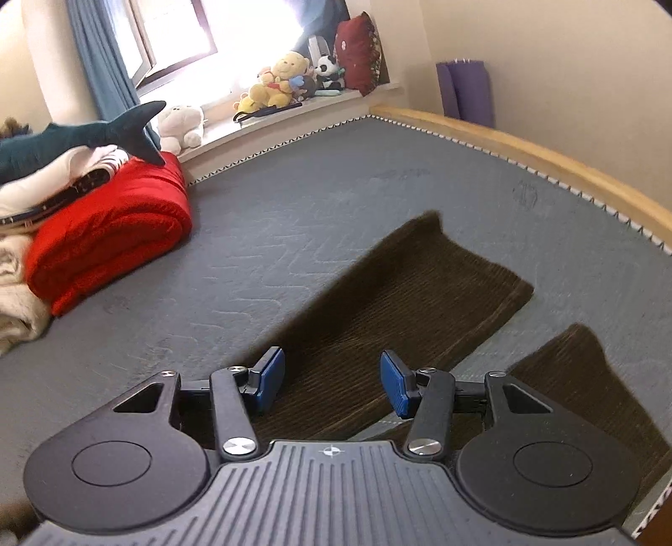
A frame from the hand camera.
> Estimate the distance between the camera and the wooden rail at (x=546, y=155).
approx. 24.2 inches
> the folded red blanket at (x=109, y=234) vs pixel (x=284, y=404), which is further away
the folded red blanket at (x=109, y=234)
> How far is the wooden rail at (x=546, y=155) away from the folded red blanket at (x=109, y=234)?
approx. 46.2 inches
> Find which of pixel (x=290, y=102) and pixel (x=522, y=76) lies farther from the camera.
pixel (x=290, y=102)
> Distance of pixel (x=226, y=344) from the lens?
approx. 19.4 inches
